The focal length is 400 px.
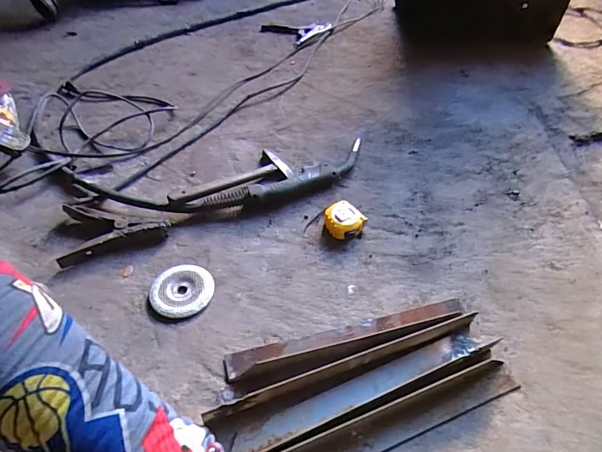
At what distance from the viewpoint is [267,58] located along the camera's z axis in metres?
1.14

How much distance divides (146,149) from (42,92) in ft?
1.26

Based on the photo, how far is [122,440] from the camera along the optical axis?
0.22m

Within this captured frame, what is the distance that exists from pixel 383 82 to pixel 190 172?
1.967ft

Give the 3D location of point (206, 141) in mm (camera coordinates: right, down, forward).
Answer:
(-204, -183, 856)

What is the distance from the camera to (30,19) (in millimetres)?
1318

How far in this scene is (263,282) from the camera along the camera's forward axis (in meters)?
0.62

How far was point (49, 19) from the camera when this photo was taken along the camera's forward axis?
4.163 feet

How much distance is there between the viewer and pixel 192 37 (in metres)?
1.26

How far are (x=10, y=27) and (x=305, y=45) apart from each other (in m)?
1.04

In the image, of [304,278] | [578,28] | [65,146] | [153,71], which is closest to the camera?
[304,278]

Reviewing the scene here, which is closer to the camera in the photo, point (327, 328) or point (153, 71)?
point (327, 328)

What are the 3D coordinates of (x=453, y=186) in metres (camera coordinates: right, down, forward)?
(0.305, -0.078, 0.795)

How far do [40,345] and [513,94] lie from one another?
1169 mm

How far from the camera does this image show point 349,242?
2.233 feet

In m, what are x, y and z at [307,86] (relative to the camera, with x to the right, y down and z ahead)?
(0.018, -0.367, 1.046)

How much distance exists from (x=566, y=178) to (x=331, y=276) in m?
0.58

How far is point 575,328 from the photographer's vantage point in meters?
0.60

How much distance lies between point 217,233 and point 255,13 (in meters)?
1.05

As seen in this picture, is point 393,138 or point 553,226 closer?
point 553,226

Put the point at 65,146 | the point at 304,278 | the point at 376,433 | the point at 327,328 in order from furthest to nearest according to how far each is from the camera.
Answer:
the point at 65,146 → the point at 304,278 → the point at 327,328 → the point at 376,433

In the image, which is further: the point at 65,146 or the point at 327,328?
the point at 65,146

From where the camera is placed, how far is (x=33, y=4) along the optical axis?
4.165 ft
